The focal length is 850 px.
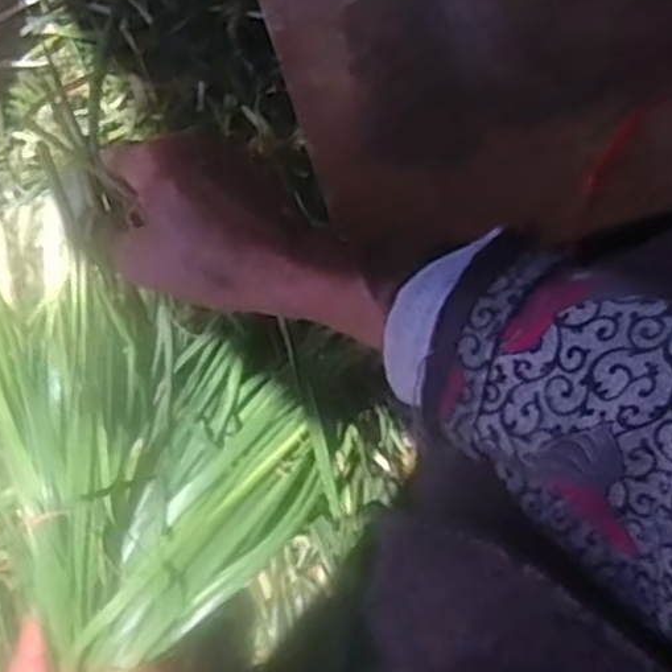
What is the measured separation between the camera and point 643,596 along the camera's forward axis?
0.322 m

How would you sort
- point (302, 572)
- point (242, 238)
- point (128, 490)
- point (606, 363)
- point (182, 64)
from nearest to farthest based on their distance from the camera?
1. point (606, 363)
2. point (242, 238)
3. point (128, 490)
4. point (302, 572)
5. point (182, 64)

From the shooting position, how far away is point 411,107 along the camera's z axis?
62.3 cm

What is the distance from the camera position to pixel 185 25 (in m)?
0.936

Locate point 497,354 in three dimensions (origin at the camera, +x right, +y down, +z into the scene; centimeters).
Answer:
(6.5, 0.7, 33.9)

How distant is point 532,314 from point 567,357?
0.024 m

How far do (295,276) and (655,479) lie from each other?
0.174 meters

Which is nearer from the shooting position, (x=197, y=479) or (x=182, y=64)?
(x=197, y=479)

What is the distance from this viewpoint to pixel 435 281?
0.352 meters

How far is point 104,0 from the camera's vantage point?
967 mm

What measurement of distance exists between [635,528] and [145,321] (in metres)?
0.275

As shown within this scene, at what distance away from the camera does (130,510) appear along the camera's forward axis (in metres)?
0.455

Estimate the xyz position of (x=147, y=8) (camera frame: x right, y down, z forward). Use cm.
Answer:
(-21.5, -37.3, 95.7)

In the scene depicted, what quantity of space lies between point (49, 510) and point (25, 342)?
0.087 metres

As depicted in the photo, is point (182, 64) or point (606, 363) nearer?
point (606, 363)

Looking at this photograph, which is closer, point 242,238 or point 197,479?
point 242,238

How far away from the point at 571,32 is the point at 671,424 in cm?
42.9

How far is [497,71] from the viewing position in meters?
0.620

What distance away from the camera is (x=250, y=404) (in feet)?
1.568

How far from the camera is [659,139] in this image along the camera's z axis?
0.613m

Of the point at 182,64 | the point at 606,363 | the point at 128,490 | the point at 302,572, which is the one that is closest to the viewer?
the point at 606,363

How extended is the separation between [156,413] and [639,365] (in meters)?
0.262

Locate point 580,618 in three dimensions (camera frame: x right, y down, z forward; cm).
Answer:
(9.0, 10.3, 31.6)
